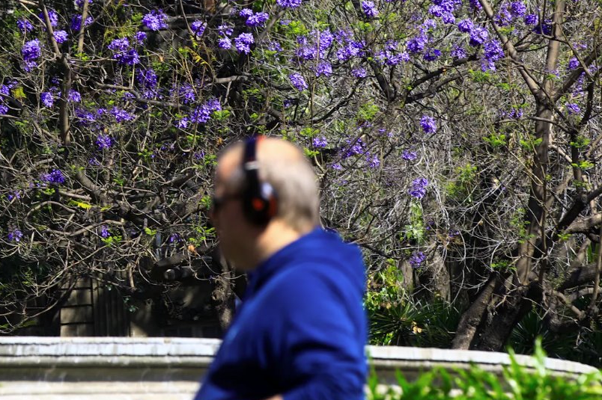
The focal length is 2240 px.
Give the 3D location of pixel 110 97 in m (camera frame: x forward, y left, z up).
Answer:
(24.08, 2.05, 1.10)

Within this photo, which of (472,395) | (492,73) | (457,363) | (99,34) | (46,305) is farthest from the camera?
(46,305)

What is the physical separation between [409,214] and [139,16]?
12.3ft

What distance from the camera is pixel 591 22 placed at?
77.9ft

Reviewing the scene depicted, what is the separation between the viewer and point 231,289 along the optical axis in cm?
2490

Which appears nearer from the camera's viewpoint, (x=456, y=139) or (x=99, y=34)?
(x=456, y=139)

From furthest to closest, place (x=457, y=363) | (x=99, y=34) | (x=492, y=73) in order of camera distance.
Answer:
(x=99, y=34)
(x=492, y=73)
(x=457, y=363)

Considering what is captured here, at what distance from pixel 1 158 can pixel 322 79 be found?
4121mm

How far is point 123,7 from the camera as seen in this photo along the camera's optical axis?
1149 inches

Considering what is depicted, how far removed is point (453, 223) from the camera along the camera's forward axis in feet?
85.9

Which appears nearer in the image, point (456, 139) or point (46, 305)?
point (456, 139)

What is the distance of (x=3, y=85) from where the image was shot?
25690mm

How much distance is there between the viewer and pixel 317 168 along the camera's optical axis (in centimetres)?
2231

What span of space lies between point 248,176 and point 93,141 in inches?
793

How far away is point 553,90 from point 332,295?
18.3 m

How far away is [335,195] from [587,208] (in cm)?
371

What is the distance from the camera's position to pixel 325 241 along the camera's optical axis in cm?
463

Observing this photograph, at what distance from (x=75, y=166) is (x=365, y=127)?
3135mm

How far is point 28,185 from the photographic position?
24.2 metres

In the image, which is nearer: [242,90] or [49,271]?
[242,90]

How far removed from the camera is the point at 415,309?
31592mm

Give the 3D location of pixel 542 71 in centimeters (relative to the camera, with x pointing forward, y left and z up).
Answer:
(2207, -238, 127)

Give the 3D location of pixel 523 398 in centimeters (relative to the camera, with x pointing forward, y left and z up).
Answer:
(648, -64, -58)
